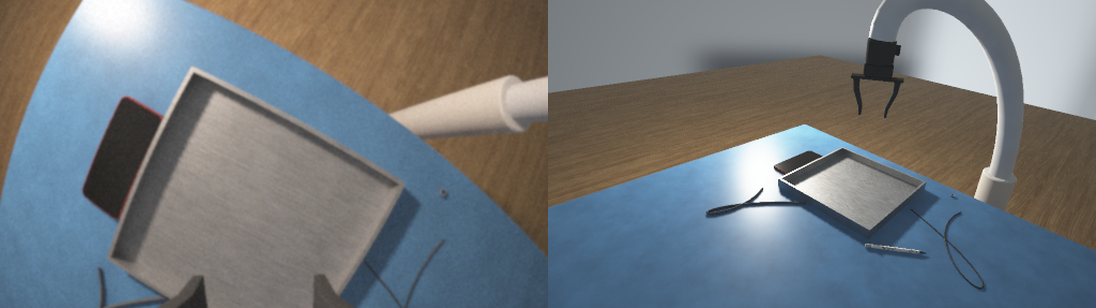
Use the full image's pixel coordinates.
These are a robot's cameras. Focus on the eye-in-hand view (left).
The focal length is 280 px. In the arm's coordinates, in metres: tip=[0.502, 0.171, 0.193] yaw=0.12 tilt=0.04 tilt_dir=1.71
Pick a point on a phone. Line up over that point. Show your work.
Phone: pixel (120, 155)
Spot straight below the gripper: (268, 213)
Gap right in the image ≈ -0.190 m
Gap up in the image ≈ 0.076 m
Image right, in the arm's axes = (cos(yaw), sin(yaw)) = (cos(0.12), sin(0.12)) = (0.993, 0.120)
Image up, in the arm's axes = (-sin(yaw), cos(yaw)) = (-0.120, 0.993)
Move = gap right × image right + gap up × image up = -0.190 × (0.993, 0.120) + 0.076 × (-0.120, 0.993) = (-0.198, 0.053) m
Goal = tip + move = (0.502, 0.171) + (-0.198, 0.053) = (0.304, 0.224) m
Length of the move = √((-0.198)² + 0.053²) = 0.205 m
Lined up before the move (within 0.02 m)? 0.205 ≥ 0.02, so no
